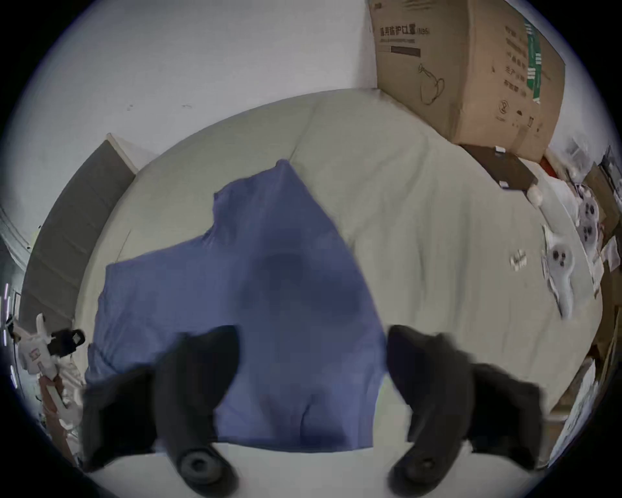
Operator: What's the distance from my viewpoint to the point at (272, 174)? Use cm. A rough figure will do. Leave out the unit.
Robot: 31
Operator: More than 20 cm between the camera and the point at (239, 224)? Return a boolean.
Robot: true
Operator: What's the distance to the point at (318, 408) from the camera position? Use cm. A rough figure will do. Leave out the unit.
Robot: 14
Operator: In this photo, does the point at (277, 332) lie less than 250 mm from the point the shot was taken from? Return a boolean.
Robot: true
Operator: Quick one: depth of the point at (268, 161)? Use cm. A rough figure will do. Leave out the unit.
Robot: 36
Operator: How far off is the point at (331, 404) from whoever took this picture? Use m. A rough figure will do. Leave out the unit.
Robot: 0.14
